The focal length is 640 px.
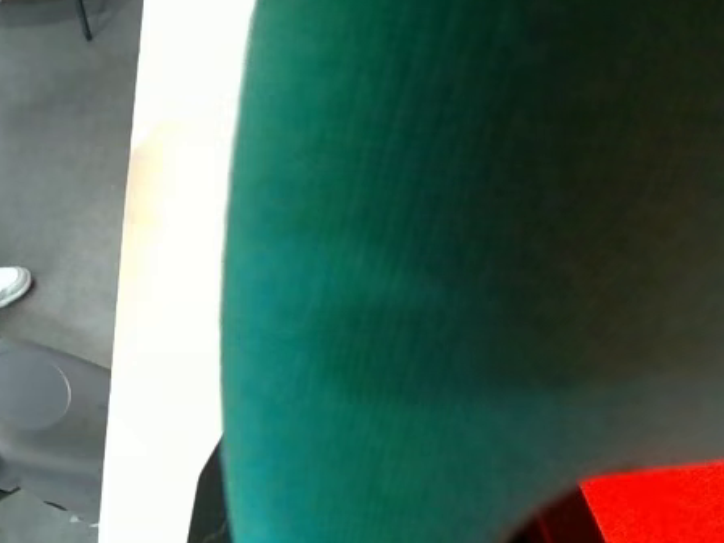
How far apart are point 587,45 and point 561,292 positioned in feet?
0.066

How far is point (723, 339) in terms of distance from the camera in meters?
0.064

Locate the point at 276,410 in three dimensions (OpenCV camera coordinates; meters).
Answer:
(-0.008, 0.013, 0.057)

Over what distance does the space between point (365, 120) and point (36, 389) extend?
1.173ft

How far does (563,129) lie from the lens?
53mm

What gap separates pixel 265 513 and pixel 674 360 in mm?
42

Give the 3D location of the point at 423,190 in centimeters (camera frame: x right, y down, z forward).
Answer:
(0.5, -0.7, 5.3)

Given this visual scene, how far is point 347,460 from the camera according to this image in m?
0.055

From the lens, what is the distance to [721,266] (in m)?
0.060

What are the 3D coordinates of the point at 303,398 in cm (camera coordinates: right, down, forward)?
(-0.5, 1.1, 5.6)

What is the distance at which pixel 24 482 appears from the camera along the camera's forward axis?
1.126 ft

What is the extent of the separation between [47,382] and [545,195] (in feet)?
1.205

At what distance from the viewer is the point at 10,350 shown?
335mm

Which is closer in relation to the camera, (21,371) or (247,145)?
(247,145)

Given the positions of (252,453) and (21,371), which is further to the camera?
(21,371)

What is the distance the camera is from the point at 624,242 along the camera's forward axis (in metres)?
0.056

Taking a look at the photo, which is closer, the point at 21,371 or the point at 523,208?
the point at 523,208

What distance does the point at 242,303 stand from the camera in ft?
0.191

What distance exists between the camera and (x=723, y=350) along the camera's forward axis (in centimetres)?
6.5
